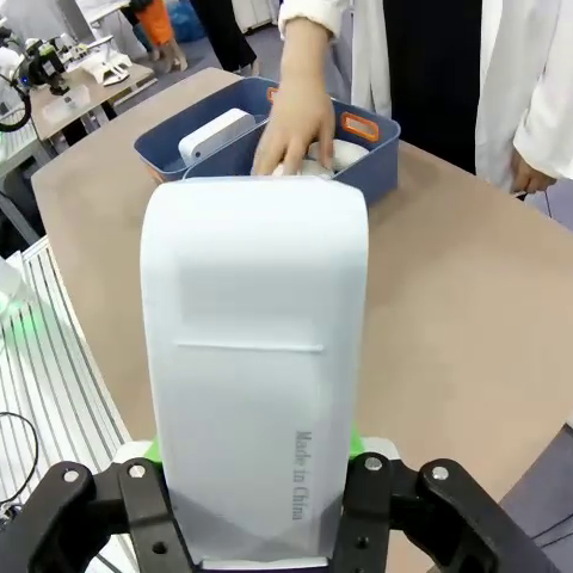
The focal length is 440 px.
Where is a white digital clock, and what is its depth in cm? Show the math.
Location: (254, 357)
Endpoints: (149, 370), (356, 370)
Span in the image = 356 - 149 = 207 px
Actual span ≈ 4.4 cm
Depth = focal length · actual span / span in the image = 440 · 4.4 / 207 = 9.4 cm
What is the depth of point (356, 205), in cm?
8.6
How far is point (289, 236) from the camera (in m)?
0.082
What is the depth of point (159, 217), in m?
0.083
